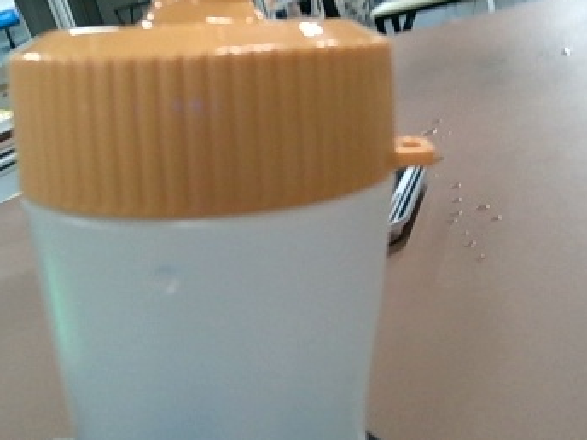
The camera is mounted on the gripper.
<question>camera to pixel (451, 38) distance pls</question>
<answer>131.5 cm.</answer>
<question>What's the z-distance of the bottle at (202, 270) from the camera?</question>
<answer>7.8 cm or so.</answer>
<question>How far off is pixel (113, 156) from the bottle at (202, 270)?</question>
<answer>It comes to 1.7 cm.</answer>
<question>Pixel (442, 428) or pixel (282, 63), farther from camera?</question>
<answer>Farther: pixel (442, 428)</answer>
